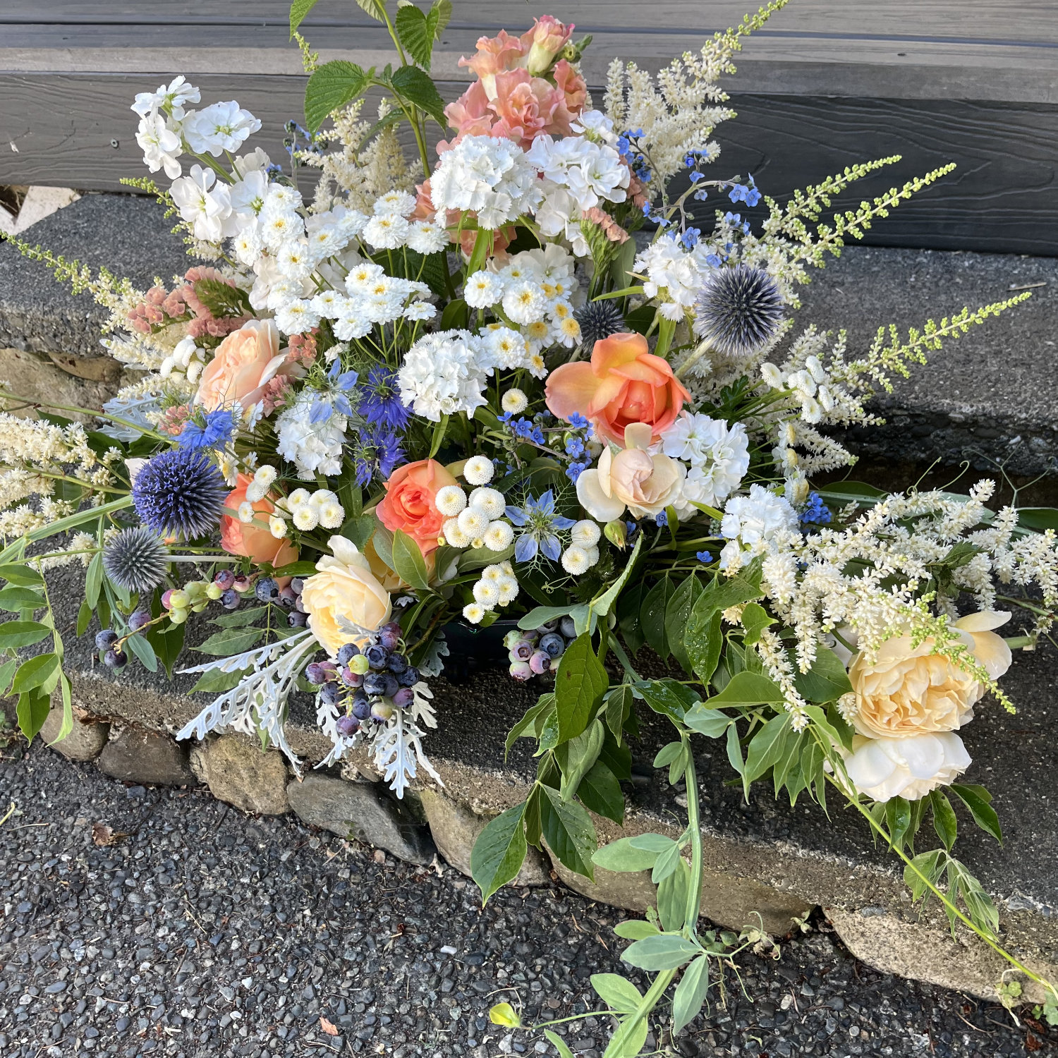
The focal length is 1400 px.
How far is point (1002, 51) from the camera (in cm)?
114.0
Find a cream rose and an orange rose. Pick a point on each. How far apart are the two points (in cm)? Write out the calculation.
Cream rose: at (925, 683), depth ≈ 71.2 cm
Orange rose: at (618, 388), depth ≈ 72.9 cm
Gap across the image ≈ 21.7 cm
Depth gap = 72.9 - 71.2 = 1.7 cm
Straight-line distance = √(gap across the image² + depth gap²) = √(21.7² + 1.7²) = 21.8 cm
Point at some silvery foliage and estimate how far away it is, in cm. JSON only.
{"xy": [256, 692], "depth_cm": 79.4}
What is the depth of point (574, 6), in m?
1.31
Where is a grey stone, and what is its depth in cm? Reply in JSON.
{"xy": [360, 816], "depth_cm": 99.5}
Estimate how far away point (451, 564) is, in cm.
77.6
